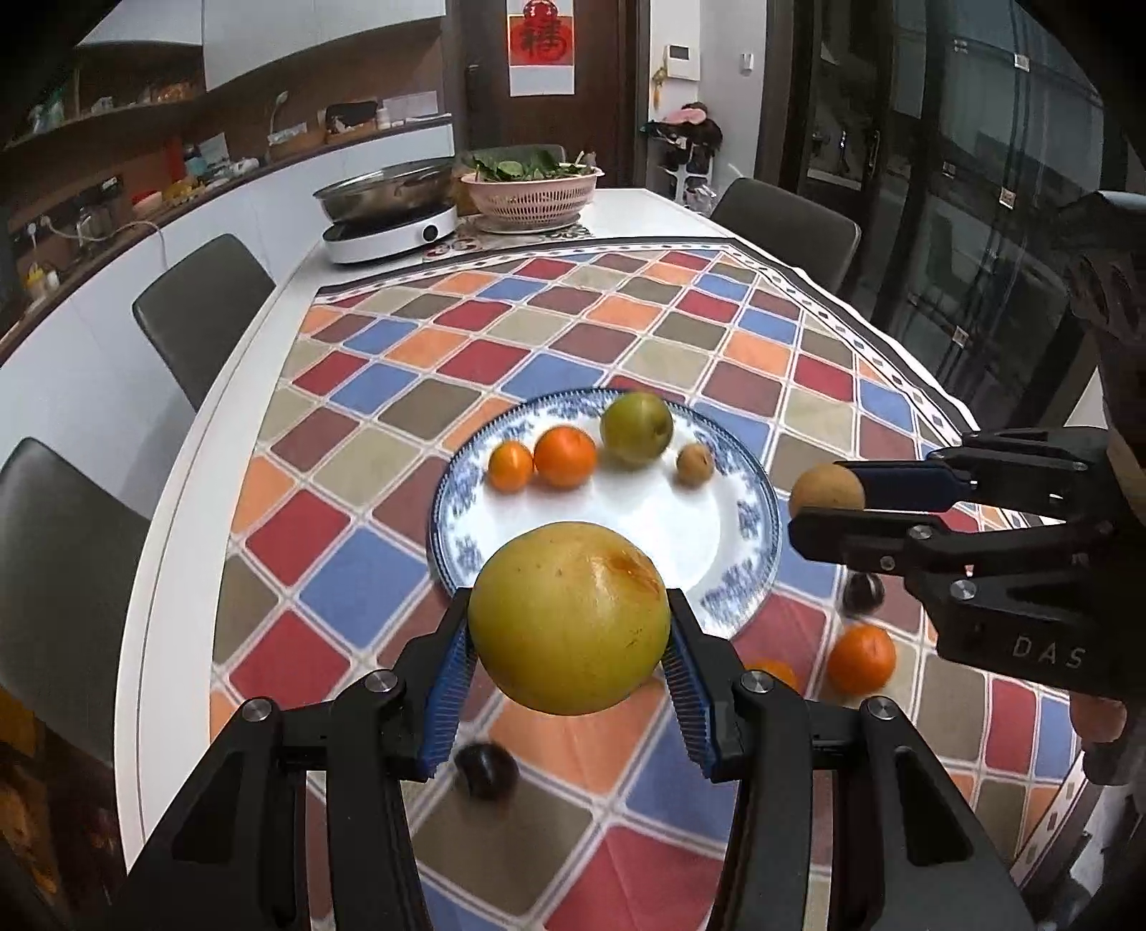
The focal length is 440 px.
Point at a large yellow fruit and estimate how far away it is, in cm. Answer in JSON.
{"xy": [566, 606], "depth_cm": 8.3}
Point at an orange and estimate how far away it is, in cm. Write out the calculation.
Position in the image: (563, 454)
Opposite edges: (533, 456), (596, 456)
Span in the image = 596 - 533 = 63 px
Real span: about 3.9 cm
Depth = focal length * real span / span in the image = 440 * 3.9 / 63 = 27.2 cm
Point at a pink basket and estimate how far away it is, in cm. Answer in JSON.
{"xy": [551, 202], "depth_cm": 60.7}
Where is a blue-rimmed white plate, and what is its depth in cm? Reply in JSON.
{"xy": [710, 538], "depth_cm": 26.2}
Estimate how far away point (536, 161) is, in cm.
69.3
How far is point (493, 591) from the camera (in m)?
0.089
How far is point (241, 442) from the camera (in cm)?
33.8
